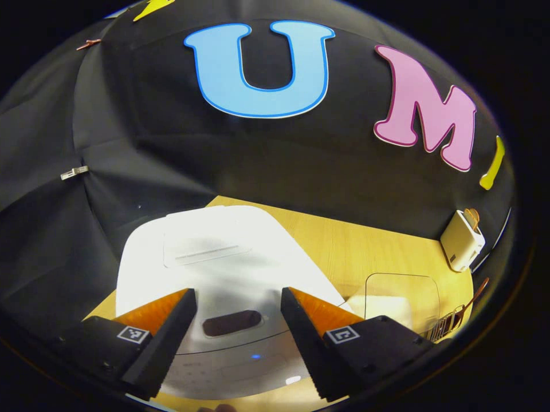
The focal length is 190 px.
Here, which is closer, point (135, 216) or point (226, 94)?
point (226, 94)

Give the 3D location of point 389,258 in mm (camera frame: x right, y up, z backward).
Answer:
(371, -177, -477)

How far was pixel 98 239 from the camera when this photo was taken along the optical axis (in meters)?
0.431

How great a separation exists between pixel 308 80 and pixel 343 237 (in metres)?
0.494

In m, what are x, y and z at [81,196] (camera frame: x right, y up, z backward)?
(-0.648, 0.047, -0.358)

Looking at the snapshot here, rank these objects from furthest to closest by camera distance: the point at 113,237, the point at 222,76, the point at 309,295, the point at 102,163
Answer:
the point at 113,237, the point at 102,163, the point at 222,76, the point at 309,295

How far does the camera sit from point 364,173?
435 mm

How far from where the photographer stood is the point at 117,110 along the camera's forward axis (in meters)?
0.344

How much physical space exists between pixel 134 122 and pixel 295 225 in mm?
643

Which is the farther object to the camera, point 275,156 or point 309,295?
point 275,156

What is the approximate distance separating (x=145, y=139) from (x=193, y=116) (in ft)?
0.701

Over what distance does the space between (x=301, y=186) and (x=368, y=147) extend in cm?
22.3

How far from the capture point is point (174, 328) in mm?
76

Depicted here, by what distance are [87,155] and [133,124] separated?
0.724 feet

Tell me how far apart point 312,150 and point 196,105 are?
0.311 meters

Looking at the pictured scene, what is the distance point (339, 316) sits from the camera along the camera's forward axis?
0.094 m

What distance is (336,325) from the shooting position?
8.4cm

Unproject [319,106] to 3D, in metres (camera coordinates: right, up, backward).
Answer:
(0.106, 0.238, -0.333)

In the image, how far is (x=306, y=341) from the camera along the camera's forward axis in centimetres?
7.8

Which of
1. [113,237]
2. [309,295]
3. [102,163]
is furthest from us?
[113,237]

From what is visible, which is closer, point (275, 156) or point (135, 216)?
point (275, 156)

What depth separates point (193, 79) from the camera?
301 millimetres

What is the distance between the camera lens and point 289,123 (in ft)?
1.238
